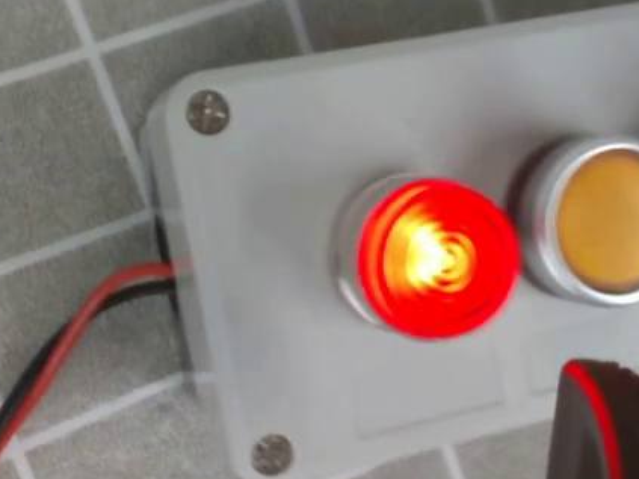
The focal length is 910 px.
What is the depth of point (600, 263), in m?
0.147
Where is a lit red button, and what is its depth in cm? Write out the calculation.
Location: (434, 257)
Opposite edges: (357, 259), (520, 259)
Size in pixels = 520 − 357 = 163 px
Physical size ≈ 2.5 cm
Depth = focal length × physical size / size in pixels = 910 × 2.5 / 163 = 14.0 cm
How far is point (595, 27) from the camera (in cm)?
15.7
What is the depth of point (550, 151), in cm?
15.5
